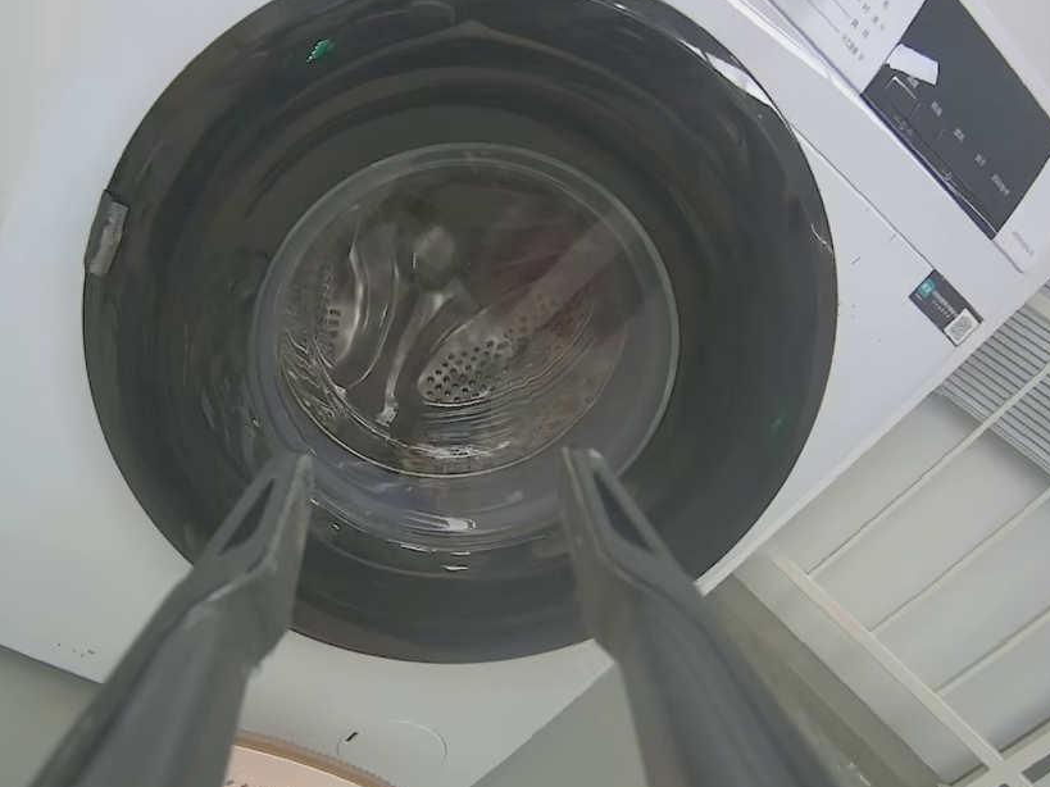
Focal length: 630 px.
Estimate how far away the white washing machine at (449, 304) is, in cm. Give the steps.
Physical span ≈ 61.8 cm
Edges: (32, 151), (855, 454)
Span in the image = √((855 - 32)² + (454 - 151)²) = 877 px
Depth = focal length × physical span / span in the image = 630 × 61.8 / 877 = 44.4 cm
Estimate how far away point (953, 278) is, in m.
0.437
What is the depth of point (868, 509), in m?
1.774
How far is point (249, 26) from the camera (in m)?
0.326
